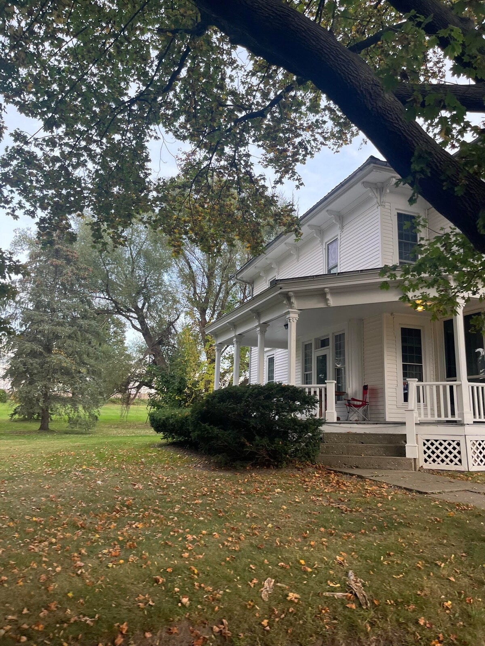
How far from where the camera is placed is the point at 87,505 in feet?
20.6

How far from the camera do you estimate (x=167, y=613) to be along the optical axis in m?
3.30

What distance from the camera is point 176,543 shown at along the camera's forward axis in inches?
184

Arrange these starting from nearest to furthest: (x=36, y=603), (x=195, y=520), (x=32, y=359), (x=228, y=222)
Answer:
(x=36, y=603)
(x=195, y=520)
(x=228, y=222)
(x=32, y=359)

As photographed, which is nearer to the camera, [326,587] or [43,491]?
[326,587]

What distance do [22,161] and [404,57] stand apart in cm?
692

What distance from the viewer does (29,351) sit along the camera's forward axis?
910 inches

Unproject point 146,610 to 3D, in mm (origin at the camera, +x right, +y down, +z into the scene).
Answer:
(-706, 2125, 3326)

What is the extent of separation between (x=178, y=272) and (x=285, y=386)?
2387cm

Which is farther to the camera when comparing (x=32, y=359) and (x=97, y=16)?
(x=32, y=359)

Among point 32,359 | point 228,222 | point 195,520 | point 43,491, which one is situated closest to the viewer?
point 195,520

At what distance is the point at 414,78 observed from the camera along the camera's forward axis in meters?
5.18

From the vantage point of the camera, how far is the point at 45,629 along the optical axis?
308 centimetres

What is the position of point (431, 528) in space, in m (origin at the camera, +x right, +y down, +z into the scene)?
(2.19, 2.39, 5.23)

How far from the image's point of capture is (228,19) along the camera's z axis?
4.61 meters

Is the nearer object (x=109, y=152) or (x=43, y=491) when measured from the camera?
(x=43, y=491)

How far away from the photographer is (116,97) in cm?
831

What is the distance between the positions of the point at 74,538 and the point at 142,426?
26653 millimetres

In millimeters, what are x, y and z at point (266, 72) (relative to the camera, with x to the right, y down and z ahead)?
(477, -5057, 9078)

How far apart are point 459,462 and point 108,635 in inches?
347

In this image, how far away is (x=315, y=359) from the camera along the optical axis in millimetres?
15594

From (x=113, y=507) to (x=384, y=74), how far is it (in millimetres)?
5997

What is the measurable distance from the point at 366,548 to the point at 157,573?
2121mm
